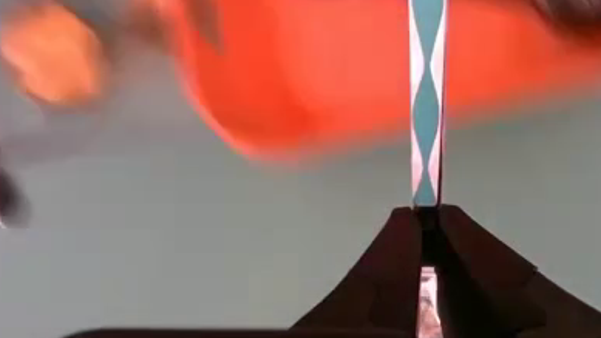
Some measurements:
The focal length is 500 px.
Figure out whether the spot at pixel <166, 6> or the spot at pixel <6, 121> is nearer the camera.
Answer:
The spot at pixel <166, 6>
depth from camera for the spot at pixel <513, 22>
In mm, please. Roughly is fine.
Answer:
218 mm
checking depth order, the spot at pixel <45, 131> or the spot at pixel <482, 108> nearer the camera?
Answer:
The spot at pixel <482, 108>
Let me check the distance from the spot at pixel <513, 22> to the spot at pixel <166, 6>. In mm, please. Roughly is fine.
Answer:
170 mm
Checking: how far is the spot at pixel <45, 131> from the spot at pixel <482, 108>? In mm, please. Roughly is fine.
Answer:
232 mm
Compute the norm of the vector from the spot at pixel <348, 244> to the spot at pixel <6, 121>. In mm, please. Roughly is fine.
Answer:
201 mm
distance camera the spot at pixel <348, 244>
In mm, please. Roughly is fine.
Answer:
249 mm
